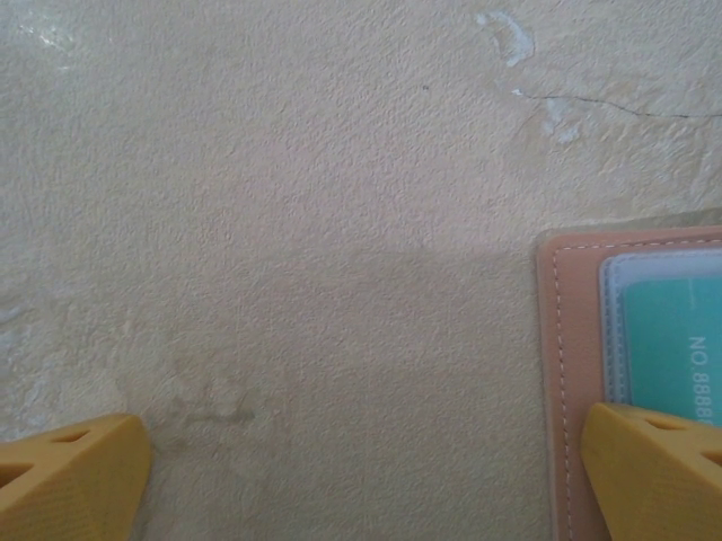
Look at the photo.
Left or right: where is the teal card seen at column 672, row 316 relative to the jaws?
Right

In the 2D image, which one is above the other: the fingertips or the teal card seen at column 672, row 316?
The teal card seen at column 672, row 316

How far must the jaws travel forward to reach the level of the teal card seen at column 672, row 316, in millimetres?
7 millimetres

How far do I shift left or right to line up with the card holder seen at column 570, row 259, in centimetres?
Right: 4.6 centimetres

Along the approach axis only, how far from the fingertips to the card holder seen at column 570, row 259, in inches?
0.8 inches

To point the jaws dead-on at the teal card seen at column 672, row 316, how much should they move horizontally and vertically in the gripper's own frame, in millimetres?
Right: 64 millimetres / up: 24 millimetres

